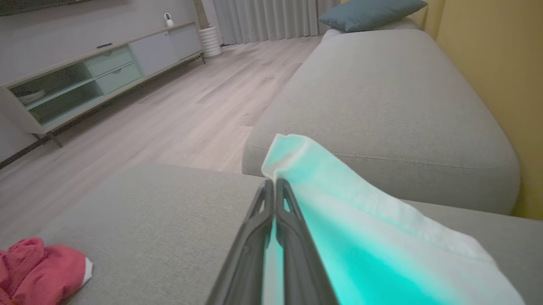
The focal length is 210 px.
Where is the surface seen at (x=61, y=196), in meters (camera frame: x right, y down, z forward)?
(-1.109, 0.141, 1.065)

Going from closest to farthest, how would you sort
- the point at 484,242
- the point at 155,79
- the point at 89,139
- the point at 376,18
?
1. the point at 484,242
2. the point at 376,18
3. the point at 89,139
4. the point at 155,79

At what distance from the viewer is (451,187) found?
1.169 feet

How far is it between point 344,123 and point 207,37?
10.236 feet

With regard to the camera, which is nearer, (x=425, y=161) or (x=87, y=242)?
(x=87, y=242)

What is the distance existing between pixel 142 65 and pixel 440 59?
7.697 ft

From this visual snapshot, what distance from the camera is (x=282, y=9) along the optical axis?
9.873 ft

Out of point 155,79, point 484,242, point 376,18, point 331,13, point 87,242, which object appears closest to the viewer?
point 484,242

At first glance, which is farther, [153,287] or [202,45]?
[202,45]

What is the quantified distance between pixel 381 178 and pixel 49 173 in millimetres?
1861

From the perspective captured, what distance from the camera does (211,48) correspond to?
2.927 m

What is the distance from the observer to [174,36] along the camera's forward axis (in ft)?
7.520

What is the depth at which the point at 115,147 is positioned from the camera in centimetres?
137.3

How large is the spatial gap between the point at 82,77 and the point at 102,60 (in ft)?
0.688

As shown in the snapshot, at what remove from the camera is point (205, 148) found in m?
1.162

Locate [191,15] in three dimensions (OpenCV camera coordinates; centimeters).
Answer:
(-112.8, -216.1, 287.1)

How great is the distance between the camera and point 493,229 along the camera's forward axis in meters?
0.221

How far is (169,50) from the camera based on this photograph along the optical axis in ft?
7.418

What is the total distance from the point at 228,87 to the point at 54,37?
4.911 feet

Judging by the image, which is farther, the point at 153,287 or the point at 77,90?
the point at 77,90

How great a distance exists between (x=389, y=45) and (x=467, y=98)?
1.606ft

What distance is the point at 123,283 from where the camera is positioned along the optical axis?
9.22 inches

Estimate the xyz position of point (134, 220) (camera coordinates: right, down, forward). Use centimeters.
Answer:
(-20.8, 7.7, 31.5)
